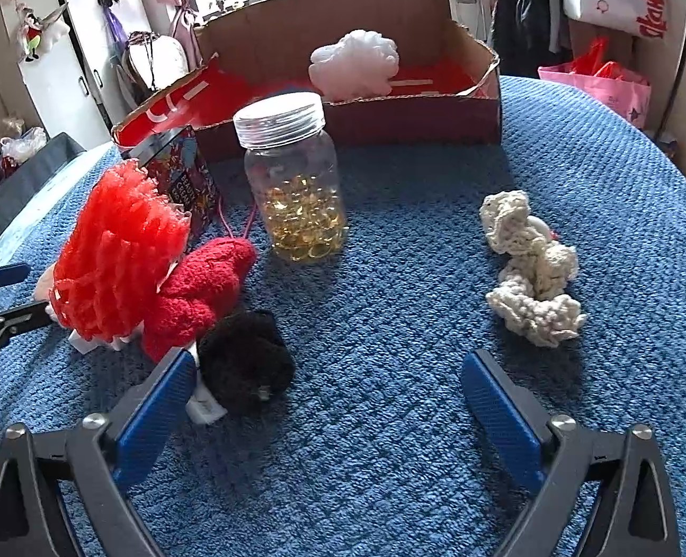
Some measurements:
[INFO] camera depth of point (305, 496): 0.09 m.
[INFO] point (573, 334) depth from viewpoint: 0.10 m.
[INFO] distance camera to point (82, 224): 0.10 m.
